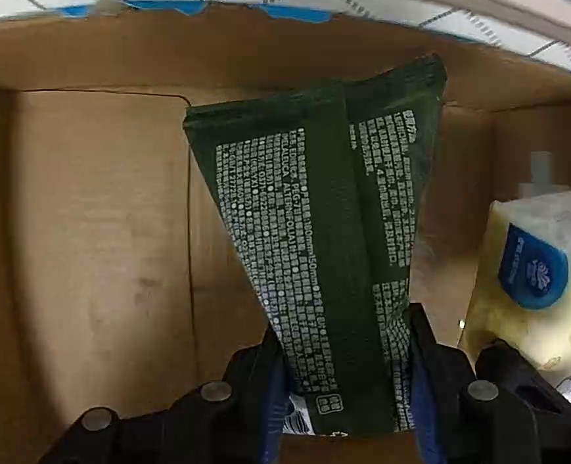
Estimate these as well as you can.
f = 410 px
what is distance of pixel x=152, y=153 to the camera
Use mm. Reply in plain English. I'd estimate 213 millimeters.
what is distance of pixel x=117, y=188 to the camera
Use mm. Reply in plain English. I'd estimate 213 millimeters.
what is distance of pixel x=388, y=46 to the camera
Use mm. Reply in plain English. I'd estimate 136 millimeters.
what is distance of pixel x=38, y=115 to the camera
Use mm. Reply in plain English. I'd estimate 195 millimeters.
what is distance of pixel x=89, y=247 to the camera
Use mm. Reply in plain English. I'd estimate 215 millimeters.
